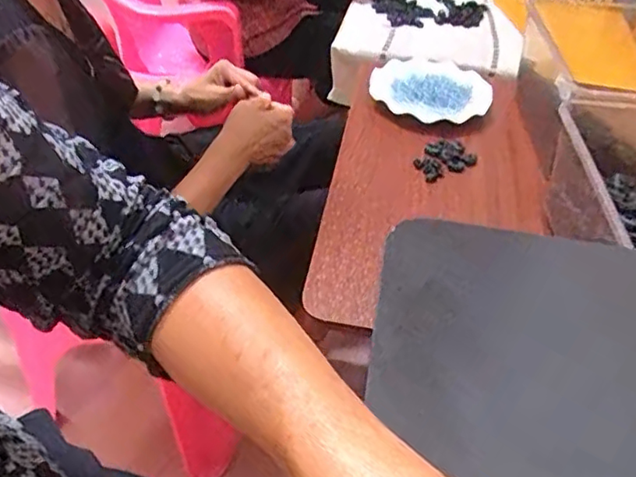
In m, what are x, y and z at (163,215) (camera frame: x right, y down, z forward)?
(-0.080, -0.012, 0.309)

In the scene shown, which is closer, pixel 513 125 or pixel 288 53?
pixel 513 125

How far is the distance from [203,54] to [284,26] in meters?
0.24

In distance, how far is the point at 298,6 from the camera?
4.813ft

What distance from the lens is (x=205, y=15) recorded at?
1319 millimetres

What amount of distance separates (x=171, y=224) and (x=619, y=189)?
0.54 meters

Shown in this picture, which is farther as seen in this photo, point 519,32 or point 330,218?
point 519,32

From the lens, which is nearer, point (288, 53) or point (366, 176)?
point (366, 176)

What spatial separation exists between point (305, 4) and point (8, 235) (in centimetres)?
132.2

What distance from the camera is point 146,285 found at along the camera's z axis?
286mm

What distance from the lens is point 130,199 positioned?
306mm

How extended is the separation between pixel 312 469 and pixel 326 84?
136.2 centimetres

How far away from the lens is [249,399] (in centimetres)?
22.7

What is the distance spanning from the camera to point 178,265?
0.946 feet

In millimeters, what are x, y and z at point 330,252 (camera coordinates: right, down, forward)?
(15, 16, 679)

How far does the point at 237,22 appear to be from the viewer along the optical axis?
1.28 m

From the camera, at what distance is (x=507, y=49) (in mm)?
1165

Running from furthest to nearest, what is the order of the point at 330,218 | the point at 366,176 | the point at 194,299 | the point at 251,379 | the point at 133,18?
the point at 133,18, the point at 366,176, the point at 330,218, the point at 194,299, the point at 251,379

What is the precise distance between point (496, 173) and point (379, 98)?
0.721ft

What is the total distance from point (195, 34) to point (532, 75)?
78.4 cm

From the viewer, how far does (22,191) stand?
0.851 feet

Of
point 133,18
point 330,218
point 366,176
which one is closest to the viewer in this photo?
point 330,218

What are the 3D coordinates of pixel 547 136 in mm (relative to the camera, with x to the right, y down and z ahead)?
(329, -147, 856)
